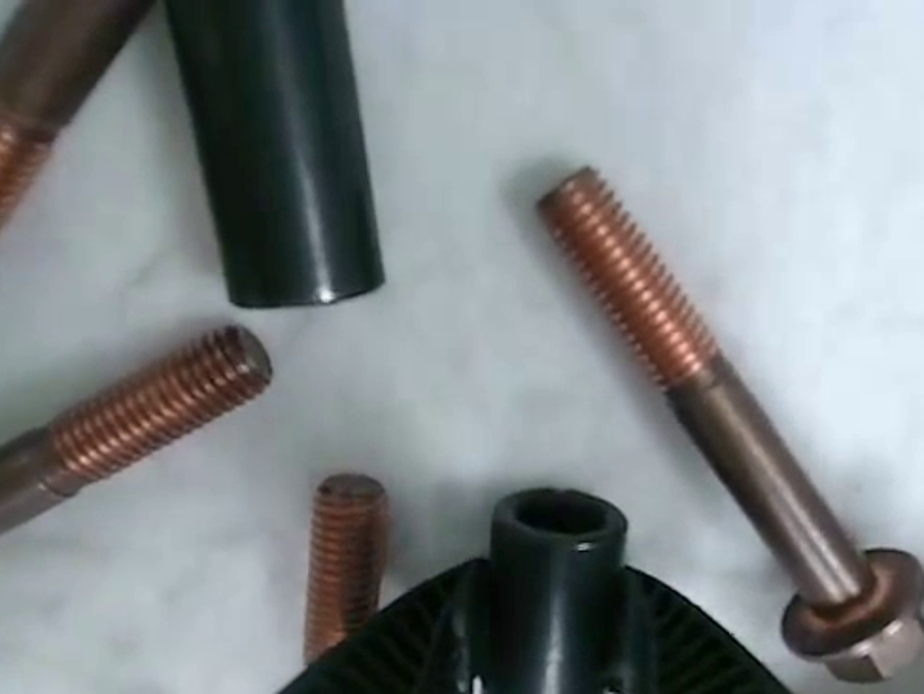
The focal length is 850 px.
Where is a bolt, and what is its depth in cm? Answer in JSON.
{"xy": [730, 424], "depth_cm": 9.9}
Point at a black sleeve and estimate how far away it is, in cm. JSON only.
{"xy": [556, 660], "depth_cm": 10.5}
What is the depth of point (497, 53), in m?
0.091
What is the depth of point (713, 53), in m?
0.092
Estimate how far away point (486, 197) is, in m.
0.096
